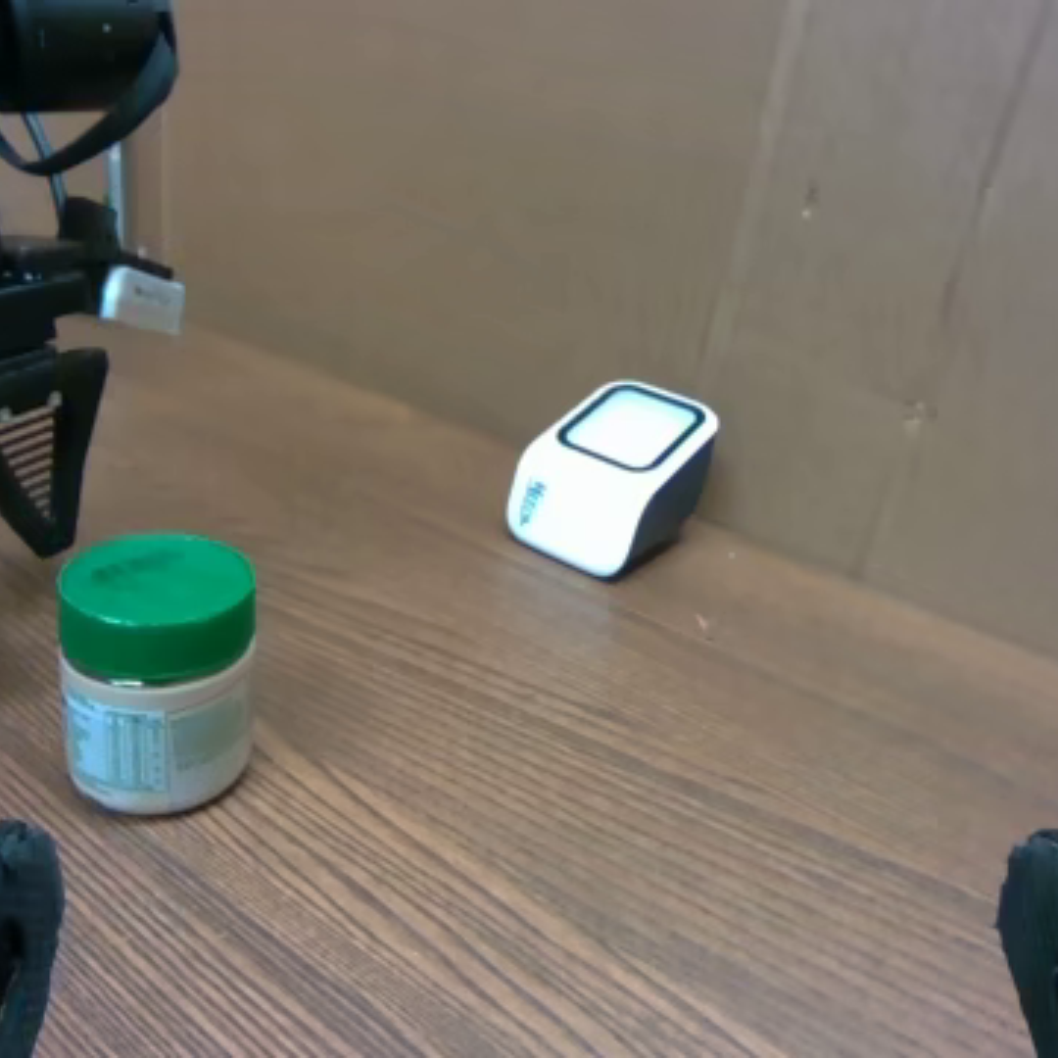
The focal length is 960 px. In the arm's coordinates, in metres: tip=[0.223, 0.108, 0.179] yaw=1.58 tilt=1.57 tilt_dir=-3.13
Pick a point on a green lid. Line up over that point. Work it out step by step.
Green lid: pixel (151, 674)
Spot straight below the gripper: below the picture
Offset right in the picture ≈ -0.115 m
Offset up in the picture ≈ 0.195 m
Picture right, in the arm's axes = (cos(yaw), sin(yaw)) = (cos(1.58), sin(1.58)) = (-0.009, 1.000)
Picture up, in the arm's axes = (-sin(yaw), cos(yaw)) = (-1.000, -0.009)
Move = offset right × picture right + offset up × picture up = -0.115 × (-0.009, 1.000) + 0.195 × (-1.000, -0.009) = (-0.194, -0.117) m
Goal = tip + move = (0.223, 0.108) + (-0.194, -0.117) = (0.029, -0.009) m
Length of the move = √((-0.194)² + (-0.117)²) = 0.227 m
Lined up before moving (within 0.02 m)? 0.227 ≥ 0.02, so no
